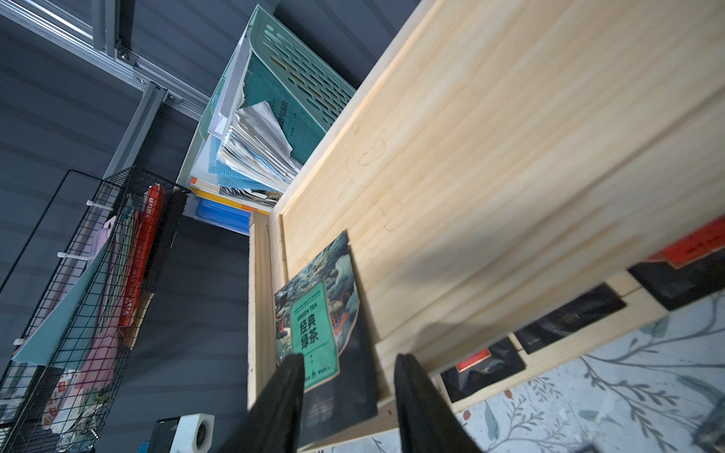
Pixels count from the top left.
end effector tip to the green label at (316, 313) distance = 6 cm
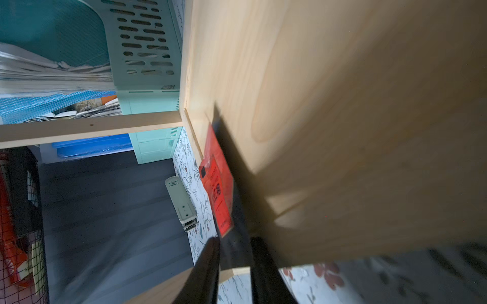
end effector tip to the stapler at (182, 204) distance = 29 cm
